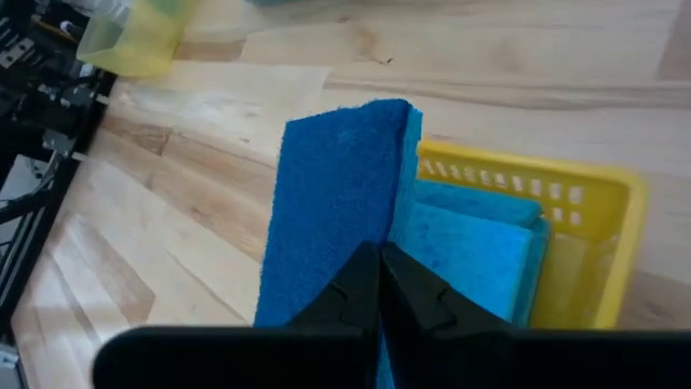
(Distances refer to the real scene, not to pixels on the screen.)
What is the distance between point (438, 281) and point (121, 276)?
1.490 ft

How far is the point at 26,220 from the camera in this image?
0.629 meters

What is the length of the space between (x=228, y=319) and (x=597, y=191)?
0.274 meters

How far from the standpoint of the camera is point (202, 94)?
0.422 m

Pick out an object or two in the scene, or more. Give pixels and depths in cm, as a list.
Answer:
- lighter sponge (470,254): 14.1 cm
- dark-blue sponge (340,205): 12.0 cm

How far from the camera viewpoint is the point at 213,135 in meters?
0.383

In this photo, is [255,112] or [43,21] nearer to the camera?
[255,112]

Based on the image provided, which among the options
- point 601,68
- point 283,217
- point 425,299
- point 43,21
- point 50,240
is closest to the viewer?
point 425,299

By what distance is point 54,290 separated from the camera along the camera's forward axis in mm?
528

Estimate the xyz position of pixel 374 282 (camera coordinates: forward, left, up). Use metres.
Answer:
(0.077, -0.006, -0.019)

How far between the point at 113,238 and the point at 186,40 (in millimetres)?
289

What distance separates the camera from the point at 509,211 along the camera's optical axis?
150mm

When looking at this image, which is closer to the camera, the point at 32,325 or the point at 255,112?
the point at 255,112

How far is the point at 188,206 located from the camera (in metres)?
0.373

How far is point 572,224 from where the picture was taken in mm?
159

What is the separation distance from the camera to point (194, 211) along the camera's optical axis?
0.364m

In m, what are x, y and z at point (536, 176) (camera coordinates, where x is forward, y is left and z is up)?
(0.140, -0.076, 0.008)

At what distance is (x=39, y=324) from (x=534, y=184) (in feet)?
2.260
